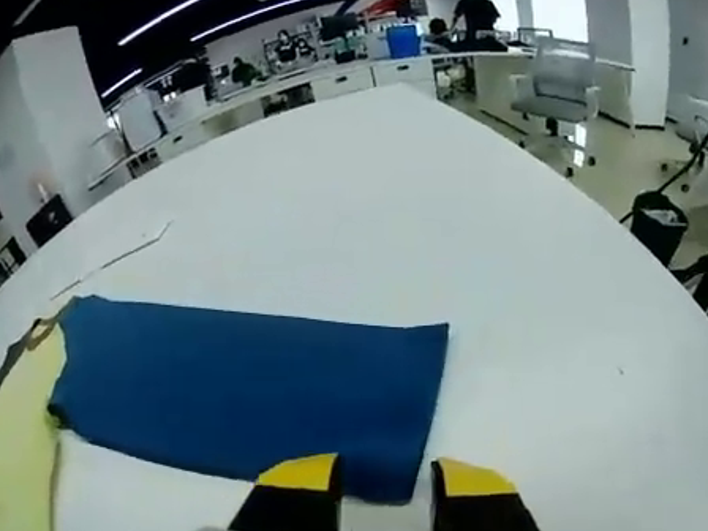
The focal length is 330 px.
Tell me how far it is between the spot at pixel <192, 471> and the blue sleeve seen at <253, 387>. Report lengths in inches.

2.5

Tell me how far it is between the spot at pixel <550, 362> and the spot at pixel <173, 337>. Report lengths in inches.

10.2

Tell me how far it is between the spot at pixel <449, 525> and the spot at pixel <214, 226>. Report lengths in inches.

15.2

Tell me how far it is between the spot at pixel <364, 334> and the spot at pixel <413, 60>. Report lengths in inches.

88.6

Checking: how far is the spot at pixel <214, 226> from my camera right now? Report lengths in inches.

14.8

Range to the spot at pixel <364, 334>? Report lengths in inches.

7.4

